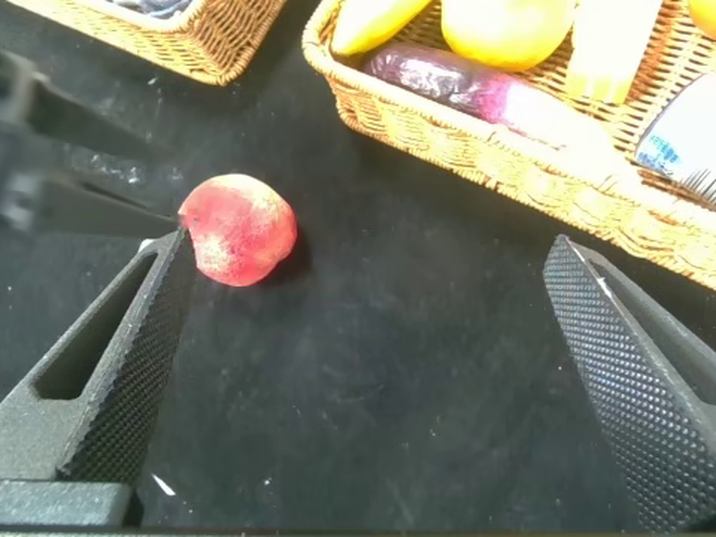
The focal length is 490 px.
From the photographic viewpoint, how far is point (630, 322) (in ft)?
0.294

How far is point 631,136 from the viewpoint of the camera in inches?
11.02

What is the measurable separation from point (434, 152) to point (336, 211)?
2.92 inches

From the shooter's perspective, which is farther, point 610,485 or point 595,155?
point 595,155

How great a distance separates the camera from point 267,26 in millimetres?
381

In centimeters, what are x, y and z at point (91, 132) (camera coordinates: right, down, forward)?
(-15.3, -7.8, 27.0)

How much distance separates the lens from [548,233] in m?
0.282

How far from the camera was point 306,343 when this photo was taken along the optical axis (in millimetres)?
307

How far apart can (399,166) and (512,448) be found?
182mm

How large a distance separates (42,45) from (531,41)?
0.466 meters

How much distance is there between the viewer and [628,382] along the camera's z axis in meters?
0.088

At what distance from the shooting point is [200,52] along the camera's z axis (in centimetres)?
35.3

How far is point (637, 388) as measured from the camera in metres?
0.085

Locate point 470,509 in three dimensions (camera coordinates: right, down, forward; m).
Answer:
(0.059, 0.126, 0.255)

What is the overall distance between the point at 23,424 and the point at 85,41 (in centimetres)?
49.7

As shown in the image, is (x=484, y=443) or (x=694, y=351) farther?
(x=484, y=443)

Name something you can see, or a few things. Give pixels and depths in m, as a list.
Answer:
- peach (237,228): 0.273 m

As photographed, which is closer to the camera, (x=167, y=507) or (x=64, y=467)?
(x=64, y=467)
